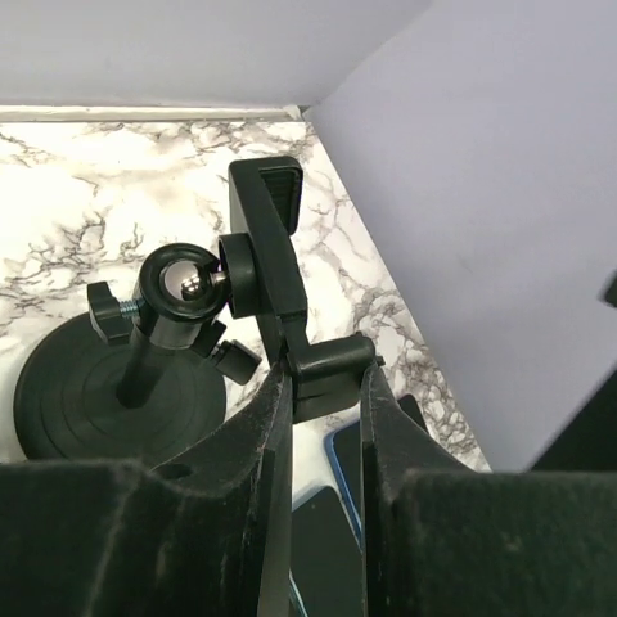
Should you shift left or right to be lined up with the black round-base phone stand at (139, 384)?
left
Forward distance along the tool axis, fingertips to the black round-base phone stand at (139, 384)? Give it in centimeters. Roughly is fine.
6
